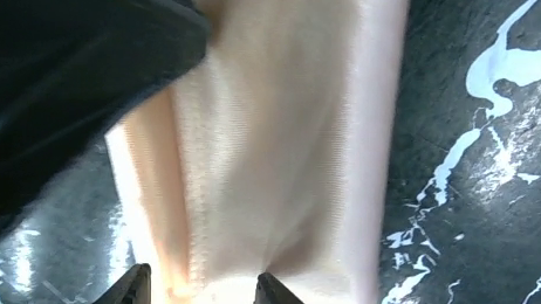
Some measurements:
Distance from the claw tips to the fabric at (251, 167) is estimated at 0.04 meters.
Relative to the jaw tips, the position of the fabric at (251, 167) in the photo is higher.
